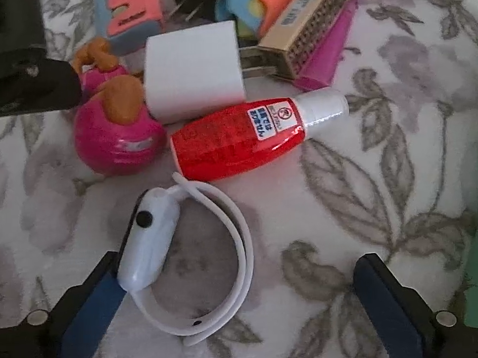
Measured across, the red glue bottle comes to 25 mm.
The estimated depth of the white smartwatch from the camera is 108 mm.
